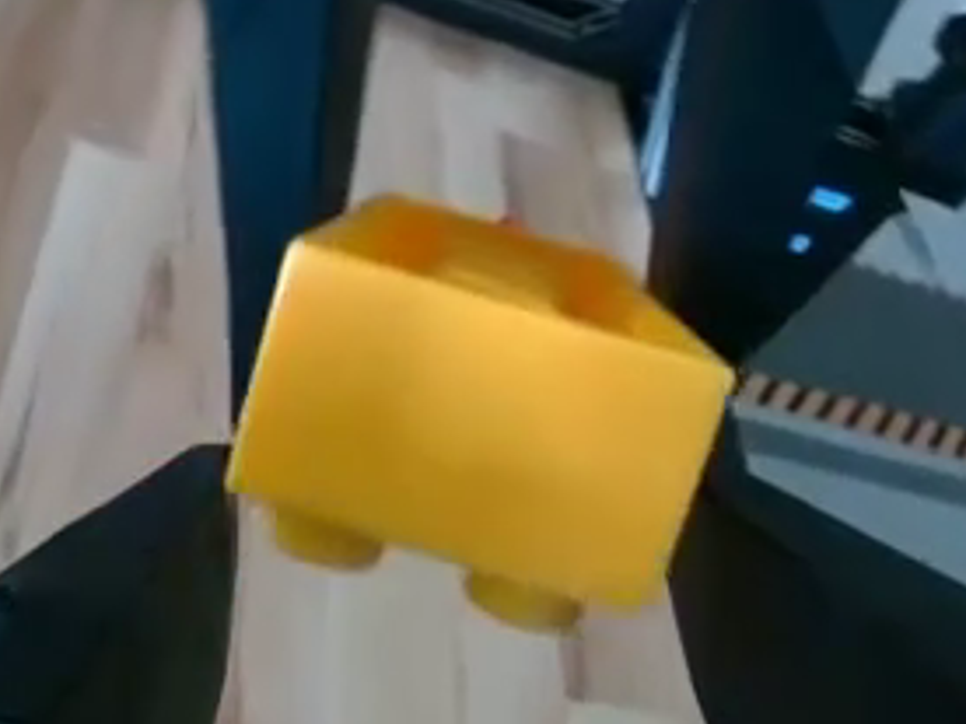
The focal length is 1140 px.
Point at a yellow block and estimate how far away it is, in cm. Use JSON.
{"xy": [488, 396], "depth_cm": 8.1}
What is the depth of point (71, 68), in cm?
54.5
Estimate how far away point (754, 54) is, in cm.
10.0
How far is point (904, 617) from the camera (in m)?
0.072
